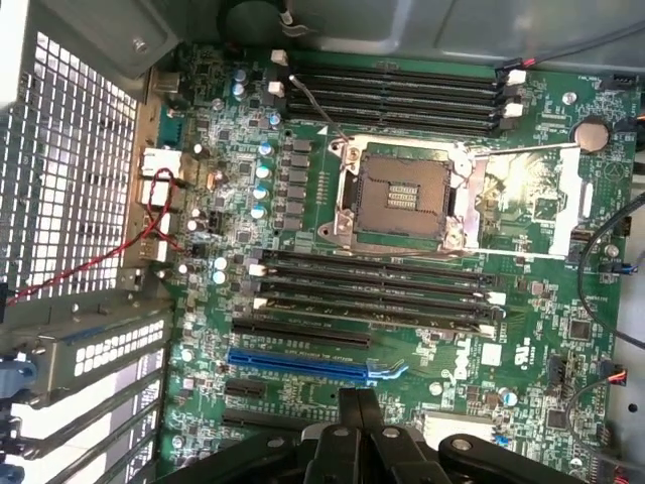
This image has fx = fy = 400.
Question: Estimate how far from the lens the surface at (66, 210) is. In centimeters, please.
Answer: 18.4 cm, roughly.

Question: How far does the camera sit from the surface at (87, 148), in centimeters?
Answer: Approximately 19.4 cm.

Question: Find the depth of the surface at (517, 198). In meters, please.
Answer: 0.255 m from the camera.

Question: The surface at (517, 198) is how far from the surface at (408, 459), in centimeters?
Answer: They're about 21.1 cm apart.

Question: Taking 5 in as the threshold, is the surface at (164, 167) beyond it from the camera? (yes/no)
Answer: Yes

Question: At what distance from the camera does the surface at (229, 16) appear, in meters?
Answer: About 0.232 m.

